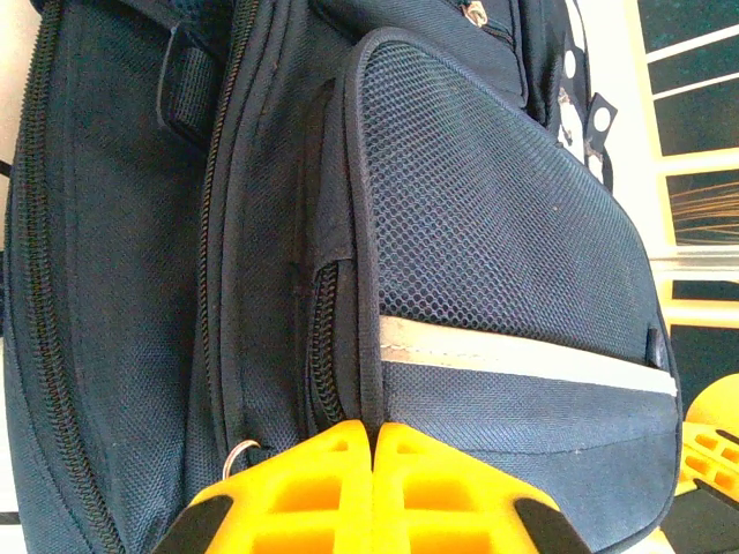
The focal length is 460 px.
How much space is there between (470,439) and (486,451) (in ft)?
0.033

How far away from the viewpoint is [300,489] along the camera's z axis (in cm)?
7.2

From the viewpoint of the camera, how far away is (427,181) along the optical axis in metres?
0.122

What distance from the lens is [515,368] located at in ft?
0.436

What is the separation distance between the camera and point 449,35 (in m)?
0.188

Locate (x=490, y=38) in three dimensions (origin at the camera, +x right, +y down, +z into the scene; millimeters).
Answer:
(58, -114, 213)

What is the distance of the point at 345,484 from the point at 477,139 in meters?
0.114

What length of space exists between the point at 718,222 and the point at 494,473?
761 mm

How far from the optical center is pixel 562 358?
0.152 m

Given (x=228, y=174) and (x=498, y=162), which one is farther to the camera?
(x=498, y=162)

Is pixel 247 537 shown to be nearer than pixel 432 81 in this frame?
Yes

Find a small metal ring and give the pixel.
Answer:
(237, 451)

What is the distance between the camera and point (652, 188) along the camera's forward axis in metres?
0.611

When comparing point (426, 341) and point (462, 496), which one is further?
point (426, 341)

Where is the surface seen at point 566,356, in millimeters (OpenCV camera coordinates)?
(68, 26, 155)

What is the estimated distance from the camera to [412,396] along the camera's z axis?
0.346 feet

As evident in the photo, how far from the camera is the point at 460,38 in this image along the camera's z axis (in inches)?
7.62
